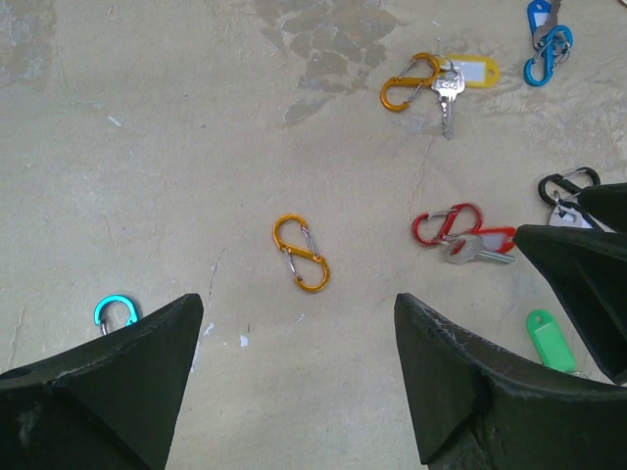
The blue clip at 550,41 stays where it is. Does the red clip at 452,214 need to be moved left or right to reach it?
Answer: Right
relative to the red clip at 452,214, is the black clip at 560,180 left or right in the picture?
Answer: Right
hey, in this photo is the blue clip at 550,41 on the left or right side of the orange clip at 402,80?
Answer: Right
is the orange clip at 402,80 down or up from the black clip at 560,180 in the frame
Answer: Up
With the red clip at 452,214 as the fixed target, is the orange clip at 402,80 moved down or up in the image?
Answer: Down
